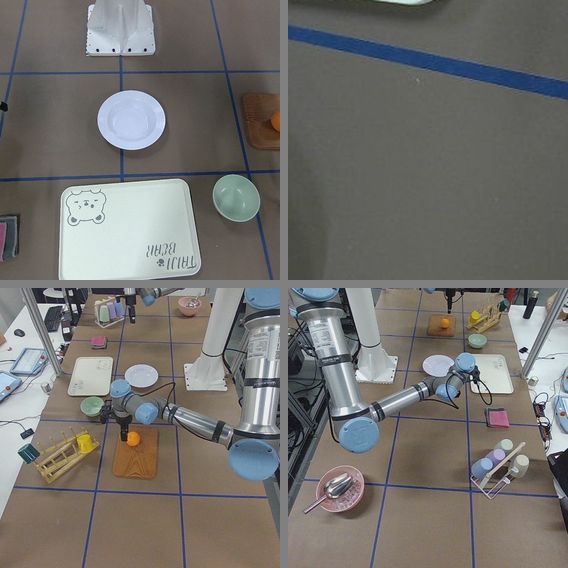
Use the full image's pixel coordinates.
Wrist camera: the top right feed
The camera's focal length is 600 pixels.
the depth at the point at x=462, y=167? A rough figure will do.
Roughly 372 mm from the viewpoint.
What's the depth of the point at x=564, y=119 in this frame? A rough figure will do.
The depth is 342 mm.
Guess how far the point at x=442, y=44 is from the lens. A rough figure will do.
About 381 mm from the camera.
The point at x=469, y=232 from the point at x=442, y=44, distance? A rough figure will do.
Just about 120 mm.
